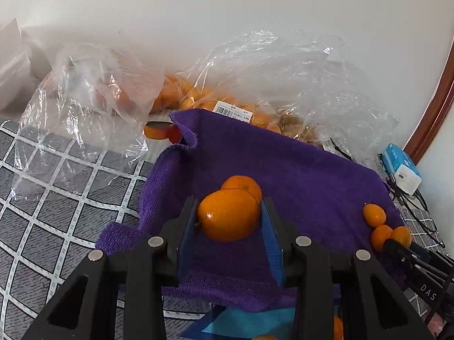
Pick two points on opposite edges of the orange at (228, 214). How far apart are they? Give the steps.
Real size ≈ 3.0 cm
Opposite edges: (228, 188), (228, 242)
Apparent size = 242 − 188 = 54 px
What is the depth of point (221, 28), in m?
0.316
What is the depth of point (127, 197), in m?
0.164
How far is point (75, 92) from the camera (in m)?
0.185
